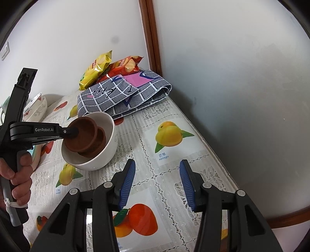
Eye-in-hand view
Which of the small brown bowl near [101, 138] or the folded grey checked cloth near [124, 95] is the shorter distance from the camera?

small brown bowl

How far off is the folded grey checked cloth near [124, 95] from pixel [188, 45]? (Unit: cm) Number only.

26.1

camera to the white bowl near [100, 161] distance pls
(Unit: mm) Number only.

169

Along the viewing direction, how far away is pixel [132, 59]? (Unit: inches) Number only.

15.0

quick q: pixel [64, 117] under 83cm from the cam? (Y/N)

Y.

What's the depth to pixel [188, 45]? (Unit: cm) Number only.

30.3

